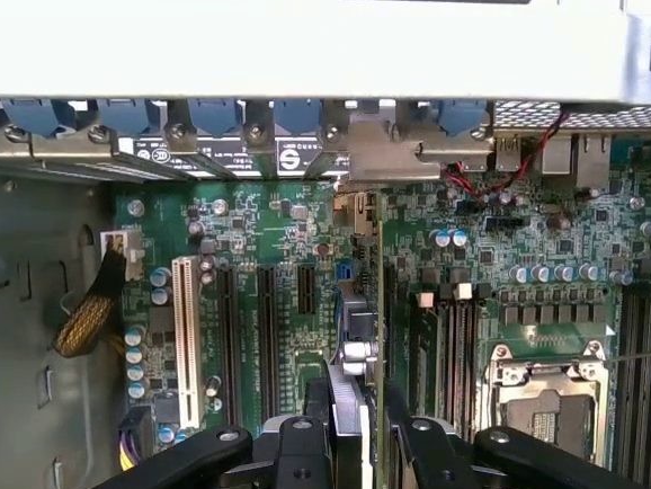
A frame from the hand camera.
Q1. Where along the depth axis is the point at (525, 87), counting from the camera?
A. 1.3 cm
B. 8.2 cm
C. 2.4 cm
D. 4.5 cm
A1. B.

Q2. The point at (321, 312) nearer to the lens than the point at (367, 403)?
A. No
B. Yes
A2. A.

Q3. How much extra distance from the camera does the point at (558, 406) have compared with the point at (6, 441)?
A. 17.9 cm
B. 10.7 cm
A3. B.

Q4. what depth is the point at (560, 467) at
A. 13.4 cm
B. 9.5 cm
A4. B.

